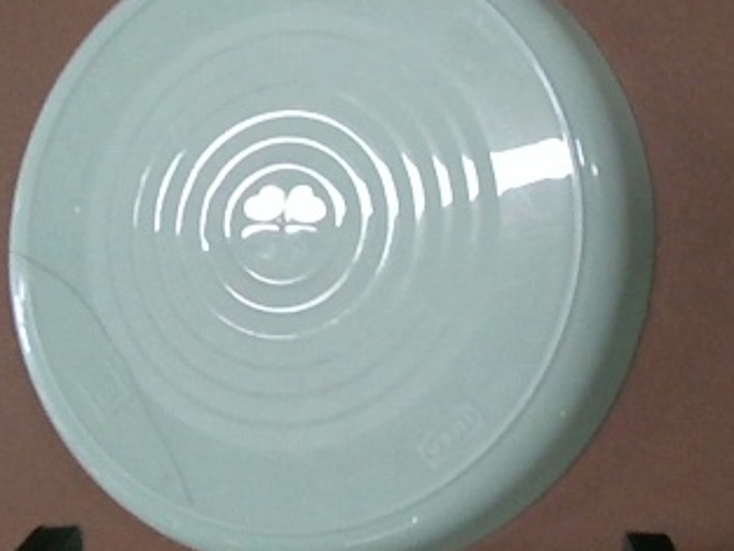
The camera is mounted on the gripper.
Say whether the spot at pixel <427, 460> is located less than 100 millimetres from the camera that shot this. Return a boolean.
False
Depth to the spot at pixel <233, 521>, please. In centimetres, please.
21.1
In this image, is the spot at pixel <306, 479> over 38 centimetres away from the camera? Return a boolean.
False
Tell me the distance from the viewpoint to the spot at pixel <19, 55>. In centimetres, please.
28.4
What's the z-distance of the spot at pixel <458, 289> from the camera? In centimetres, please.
19.6
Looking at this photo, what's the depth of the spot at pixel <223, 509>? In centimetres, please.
21.2
